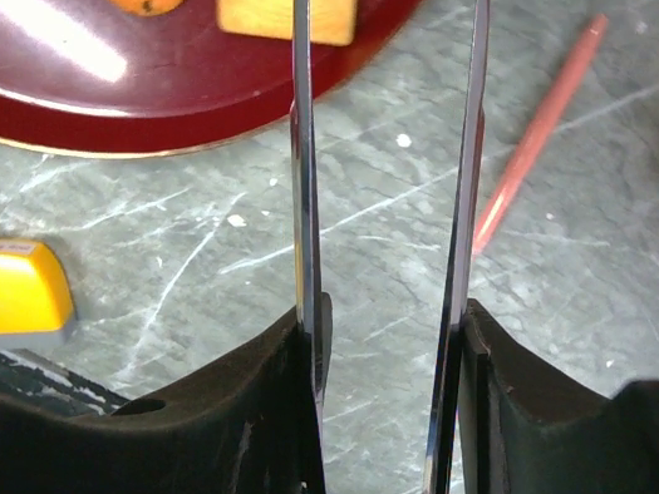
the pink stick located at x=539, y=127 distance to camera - 10.3in
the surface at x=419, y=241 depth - 11.9in
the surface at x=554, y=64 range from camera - 10.1in
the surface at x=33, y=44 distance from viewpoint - 9.6in
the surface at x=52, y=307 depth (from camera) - 11.3in
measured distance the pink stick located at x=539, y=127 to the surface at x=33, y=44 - 9.0in
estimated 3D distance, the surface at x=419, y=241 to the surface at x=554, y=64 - 4.6in
